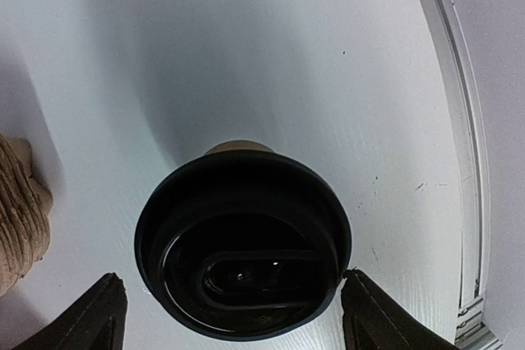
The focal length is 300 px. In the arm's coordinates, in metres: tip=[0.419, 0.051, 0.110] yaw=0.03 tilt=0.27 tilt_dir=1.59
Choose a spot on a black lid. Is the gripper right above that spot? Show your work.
Black lid: at (242, 257)
Spot straight below the gripper: (233, 276)
Error right in the picture ≈ 0.003 m
Error up in the picture ≈ 0.010 m
Picture right, in the arm's axes = (cos(yaw), sin(yaw)) = (cos(0.03), sin(0.03)) = (1.000, 0.030)
Picture up, in the arm's axes = (-sin(yaw), cos(yaw)) = (-0.030, 1.000)
Move = error right × picture right + error up × picture up = 0.003 × (1.000, 0.030) + 0.010 × (-0.030, 1.000) = (0.003, 0.010) m
Goal = tip + move = (0.419, 0.051) + (0.003, 0.010) = (0.422, 0.061) m
Distance to move = √(0.003² + 0.010²) = 0.010 m
Lined up (within 0.02 m)? 0.010 < 0.02, so yes
